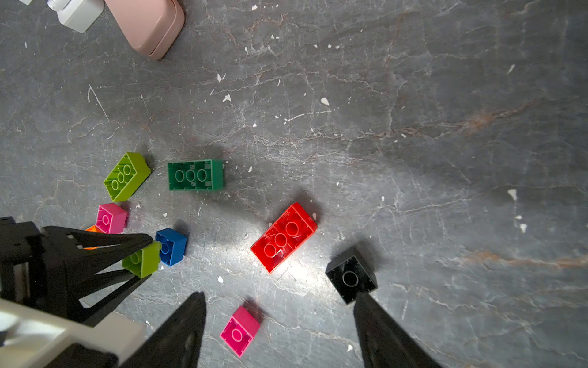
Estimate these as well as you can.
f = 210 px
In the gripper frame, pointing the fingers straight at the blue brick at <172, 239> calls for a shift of 0.138 m left and 0.082 m down.
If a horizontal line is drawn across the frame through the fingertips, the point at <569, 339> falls below it.
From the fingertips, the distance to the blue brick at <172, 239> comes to 0.210 m.
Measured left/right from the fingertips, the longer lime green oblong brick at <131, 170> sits 0.203 m left.
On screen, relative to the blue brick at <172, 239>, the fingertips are lower.
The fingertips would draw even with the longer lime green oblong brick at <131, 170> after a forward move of 0.188 m.
